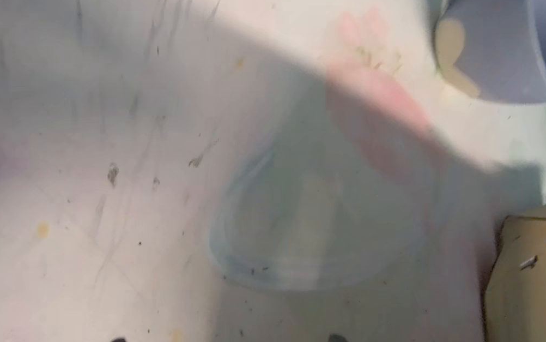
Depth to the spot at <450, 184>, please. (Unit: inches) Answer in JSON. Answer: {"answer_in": 14.4}
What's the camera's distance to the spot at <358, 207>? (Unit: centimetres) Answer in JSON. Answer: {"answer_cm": 27.2}
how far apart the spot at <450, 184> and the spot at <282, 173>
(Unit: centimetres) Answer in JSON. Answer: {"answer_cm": 21.2}
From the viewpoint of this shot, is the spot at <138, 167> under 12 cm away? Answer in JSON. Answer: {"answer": false}
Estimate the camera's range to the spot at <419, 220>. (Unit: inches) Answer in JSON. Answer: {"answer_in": 12.8}
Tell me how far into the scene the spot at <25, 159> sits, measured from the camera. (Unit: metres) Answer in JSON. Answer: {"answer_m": 0.132}
